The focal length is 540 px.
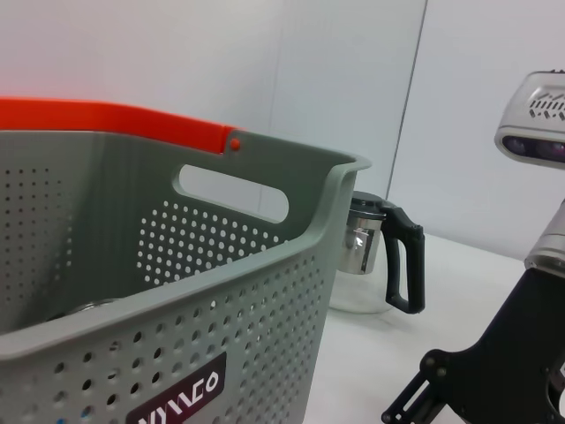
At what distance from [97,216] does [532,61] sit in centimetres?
70.9

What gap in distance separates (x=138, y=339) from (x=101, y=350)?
1.6cm

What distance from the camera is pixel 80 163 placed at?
0.442 meters

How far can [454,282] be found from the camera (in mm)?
736

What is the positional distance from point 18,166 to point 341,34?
476mm

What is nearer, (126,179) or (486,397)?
(486,397)

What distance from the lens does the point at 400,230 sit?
0.548 meters

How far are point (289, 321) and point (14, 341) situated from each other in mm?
170

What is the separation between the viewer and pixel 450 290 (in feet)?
2.319

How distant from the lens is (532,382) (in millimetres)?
298

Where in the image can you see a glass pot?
[374,264]

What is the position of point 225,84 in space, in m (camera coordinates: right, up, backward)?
(-0.055, 0.140, -0.574)

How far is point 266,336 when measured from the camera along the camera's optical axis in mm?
276

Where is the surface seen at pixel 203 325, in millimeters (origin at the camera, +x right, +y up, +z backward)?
(-30, -45, -223)

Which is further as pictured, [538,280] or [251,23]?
[251,23]

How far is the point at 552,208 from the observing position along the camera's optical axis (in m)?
0.867

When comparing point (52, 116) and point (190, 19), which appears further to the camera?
point (190, 19)

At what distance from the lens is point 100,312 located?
173mm
